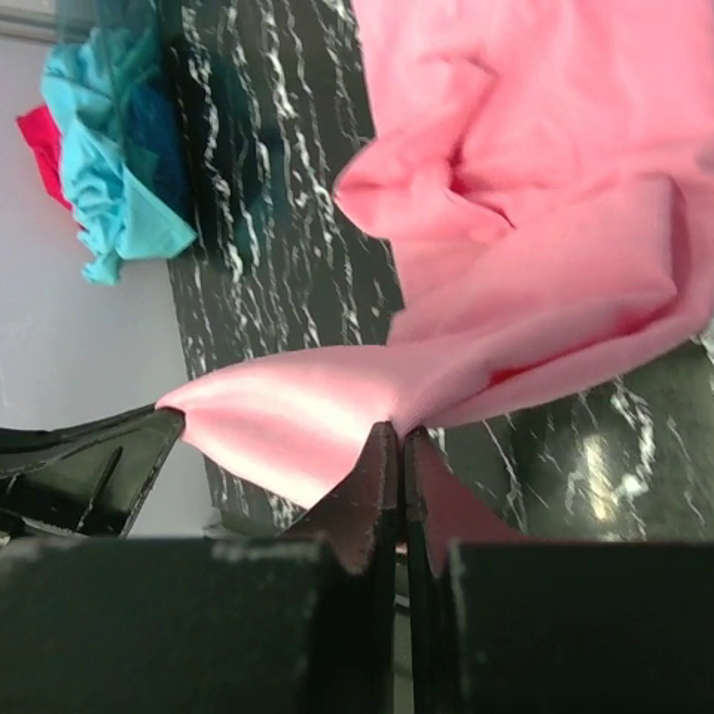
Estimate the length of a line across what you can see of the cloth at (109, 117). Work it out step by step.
Real size ≈ 26.3 cm
Endpoints: (92, 32), (137, 258)
Apparent size = √((137 - 92)² + (258 - 32)²) = 230 px
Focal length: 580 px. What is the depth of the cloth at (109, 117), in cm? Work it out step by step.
Depth = focal length · real size / apparent size = 580 · 26.3 / 230 = 66.3 cm
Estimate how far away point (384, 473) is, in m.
0.11
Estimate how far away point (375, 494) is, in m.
0.10
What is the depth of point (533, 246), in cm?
27.4
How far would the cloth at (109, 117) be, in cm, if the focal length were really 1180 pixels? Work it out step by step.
Depth = focal length · real size / apparent size = 1180 · 26.3 / 230 = 134.9 cm
